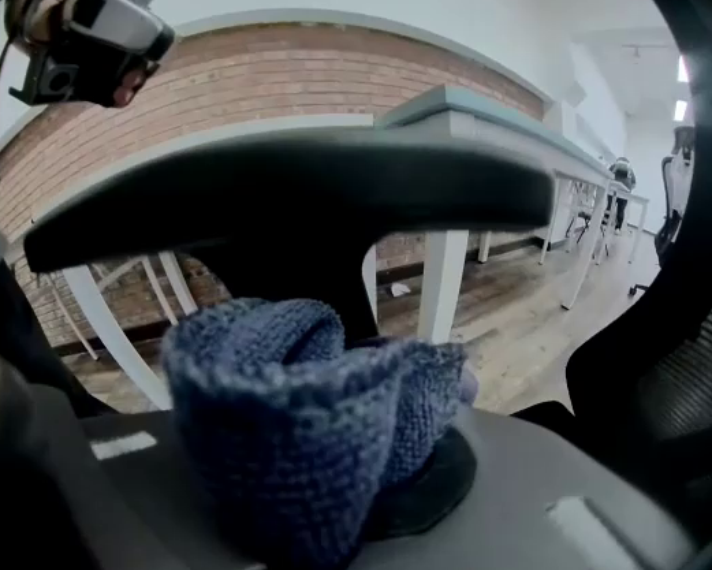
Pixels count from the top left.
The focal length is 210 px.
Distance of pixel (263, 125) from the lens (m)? 0.287 m
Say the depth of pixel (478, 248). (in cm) 148.4 cm
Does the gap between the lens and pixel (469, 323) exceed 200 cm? nope
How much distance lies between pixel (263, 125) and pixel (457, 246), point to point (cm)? 39.4 cm
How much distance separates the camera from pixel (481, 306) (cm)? 102.0 cm
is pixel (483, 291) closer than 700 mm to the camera nope
